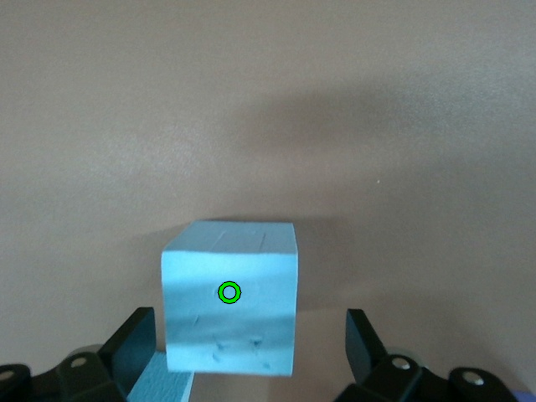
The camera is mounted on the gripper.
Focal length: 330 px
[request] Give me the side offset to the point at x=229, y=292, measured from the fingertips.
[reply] Left 0.7 cm.
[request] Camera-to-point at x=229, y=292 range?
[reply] 14.1 cm.
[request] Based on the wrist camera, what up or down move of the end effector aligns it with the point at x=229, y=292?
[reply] Up 2.6 cm.
